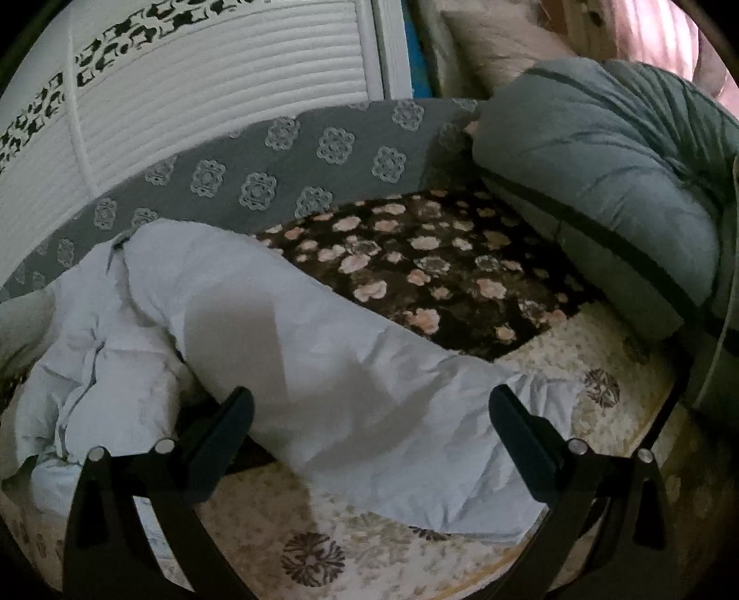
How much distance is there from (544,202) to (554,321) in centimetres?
16.0

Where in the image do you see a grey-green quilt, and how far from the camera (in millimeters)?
(596,185), 238 millimeters

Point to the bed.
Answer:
[578, 383]

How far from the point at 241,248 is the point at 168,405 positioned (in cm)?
23.4

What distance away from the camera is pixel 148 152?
548mm

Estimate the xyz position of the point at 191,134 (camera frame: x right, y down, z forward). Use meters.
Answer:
(-0.505, -0.481, 0.582)

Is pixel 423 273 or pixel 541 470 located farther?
pixel 423 273

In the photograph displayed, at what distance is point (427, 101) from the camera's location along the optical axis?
0.526 m

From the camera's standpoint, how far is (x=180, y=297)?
0.280 meters

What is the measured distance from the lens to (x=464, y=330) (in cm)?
29.4

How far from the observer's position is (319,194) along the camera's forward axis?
0.542 m

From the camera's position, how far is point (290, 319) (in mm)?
270

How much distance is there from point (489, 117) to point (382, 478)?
520mm

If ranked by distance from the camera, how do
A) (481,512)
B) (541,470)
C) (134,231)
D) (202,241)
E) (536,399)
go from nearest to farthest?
1. (541,470)
2. (481,512)
3. (536,399)
4. (202,241)
5. (134,231)

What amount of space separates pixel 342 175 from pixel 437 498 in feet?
1.840

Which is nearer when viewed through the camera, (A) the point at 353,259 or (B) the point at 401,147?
(A) the point at 353,259

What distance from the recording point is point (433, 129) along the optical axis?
54.9 centimetres

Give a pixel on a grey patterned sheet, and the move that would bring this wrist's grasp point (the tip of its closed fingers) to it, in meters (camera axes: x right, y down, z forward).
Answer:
[296,162], offset (-0.148, -0.321, 0.378)

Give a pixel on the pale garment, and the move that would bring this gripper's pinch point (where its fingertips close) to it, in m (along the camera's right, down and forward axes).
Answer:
[351, 369], offset (-0.016, 0.019, 0.107)

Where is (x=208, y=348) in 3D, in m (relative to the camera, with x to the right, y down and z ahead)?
(-0.150, 0.041, 0.233)

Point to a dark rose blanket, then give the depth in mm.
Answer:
[439,273], 378 mm

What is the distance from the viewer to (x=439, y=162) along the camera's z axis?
578 mm
